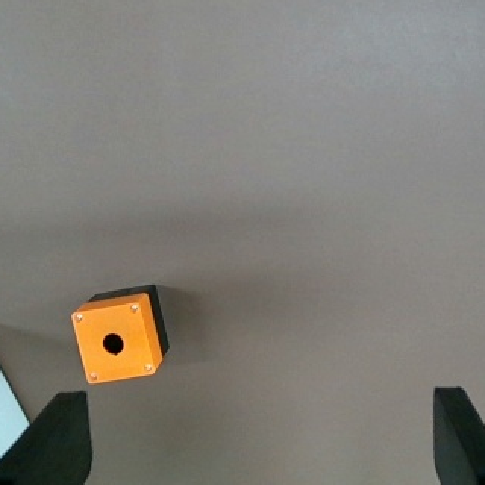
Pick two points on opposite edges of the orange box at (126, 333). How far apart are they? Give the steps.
True size: about 8.7 cm
Endpoints: (79, 344), (163, 325)
Apparent size = sqrt((163 - 79)^2 + (344 - 325)^2) = 86 px
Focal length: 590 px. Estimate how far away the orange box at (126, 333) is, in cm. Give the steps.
Distance = focal length * true size / apparent size = 590 * 8.7 / 86 = 59.7 cm
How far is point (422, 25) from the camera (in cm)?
60.4
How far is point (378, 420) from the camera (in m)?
0.666
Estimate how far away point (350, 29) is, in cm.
60.7
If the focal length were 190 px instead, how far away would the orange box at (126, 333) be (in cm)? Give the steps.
Distance = focal length * true size / apparent size = 190 * 8.7 / 86 = 19.2 cm
